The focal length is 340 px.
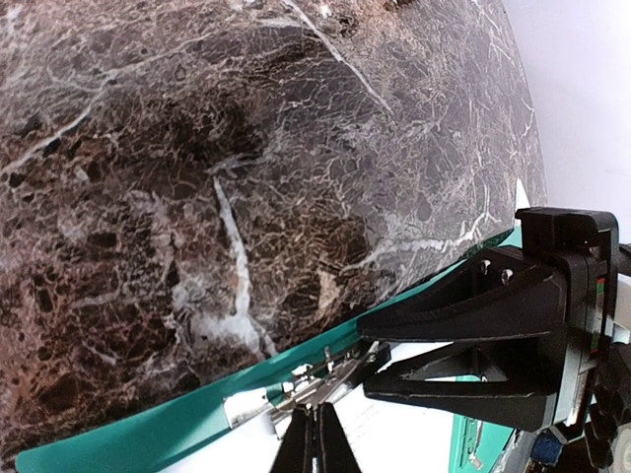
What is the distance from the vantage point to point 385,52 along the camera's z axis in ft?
0.53

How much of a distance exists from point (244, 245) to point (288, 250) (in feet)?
0.06

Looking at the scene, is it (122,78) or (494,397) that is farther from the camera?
(494,397)

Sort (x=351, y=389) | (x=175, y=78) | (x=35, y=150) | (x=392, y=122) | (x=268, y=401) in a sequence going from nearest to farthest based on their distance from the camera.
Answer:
1. (x=35, y=150)
2. (x=175, y=78)
3. (x=268, y=401)
4. (x=351, y=389)
5. (x=392, y=122)

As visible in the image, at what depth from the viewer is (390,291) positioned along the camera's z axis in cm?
16.1

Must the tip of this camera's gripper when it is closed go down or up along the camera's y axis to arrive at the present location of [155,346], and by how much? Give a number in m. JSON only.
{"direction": "up", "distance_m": 0.023}

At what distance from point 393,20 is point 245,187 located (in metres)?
0.15

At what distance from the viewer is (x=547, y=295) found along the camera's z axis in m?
0.09

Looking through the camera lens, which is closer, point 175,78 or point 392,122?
point 175,78

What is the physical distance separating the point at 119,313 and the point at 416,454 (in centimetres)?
17.9

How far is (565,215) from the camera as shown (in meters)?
0.11

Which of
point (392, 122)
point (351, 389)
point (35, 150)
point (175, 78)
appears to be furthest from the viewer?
point (392, 122)

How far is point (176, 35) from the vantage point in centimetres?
8.8

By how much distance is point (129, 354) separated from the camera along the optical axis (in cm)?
8.1

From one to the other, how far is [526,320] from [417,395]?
0.05 m

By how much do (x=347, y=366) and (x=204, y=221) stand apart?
8.4 cm

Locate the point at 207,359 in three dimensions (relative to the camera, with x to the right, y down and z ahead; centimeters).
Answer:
(-3.1, 3.8, 9.8)

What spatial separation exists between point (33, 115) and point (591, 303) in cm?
18.3

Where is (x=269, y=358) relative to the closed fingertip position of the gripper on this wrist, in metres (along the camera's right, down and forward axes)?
(-0.016, -0.012, 0.021)

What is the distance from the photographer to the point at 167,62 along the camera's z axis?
0.287 feet

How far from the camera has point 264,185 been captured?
112 mm

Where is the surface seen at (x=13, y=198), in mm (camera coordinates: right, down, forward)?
(-72, -10, 61)

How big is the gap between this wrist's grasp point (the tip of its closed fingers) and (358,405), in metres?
0.06

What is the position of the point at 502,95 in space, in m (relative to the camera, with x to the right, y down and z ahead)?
(0.228, -0.167, 0.326)

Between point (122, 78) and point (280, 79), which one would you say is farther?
point (280, 79)

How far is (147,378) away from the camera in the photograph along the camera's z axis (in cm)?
8.4

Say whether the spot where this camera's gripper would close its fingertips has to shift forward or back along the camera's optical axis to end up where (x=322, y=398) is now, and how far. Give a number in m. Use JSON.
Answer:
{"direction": "forward", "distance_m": 0.032}
